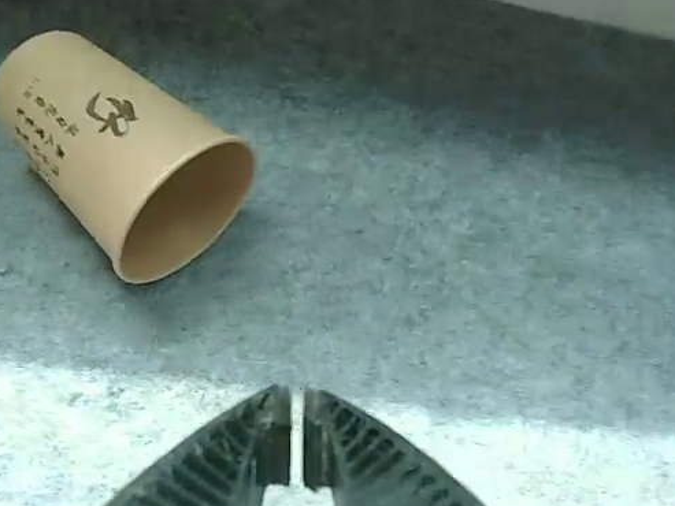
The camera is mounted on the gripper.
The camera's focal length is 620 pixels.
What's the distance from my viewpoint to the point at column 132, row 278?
approx. 25.4 cm

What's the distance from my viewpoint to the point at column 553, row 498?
approx. 27.6 cm

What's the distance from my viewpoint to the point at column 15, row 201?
approx. 27.2 cm

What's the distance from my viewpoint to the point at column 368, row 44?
approx. 33.9 cm

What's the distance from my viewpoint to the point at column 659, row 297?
approx. 32.2 cm

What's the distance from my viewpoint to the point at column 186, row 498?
approx. 9.2 cm

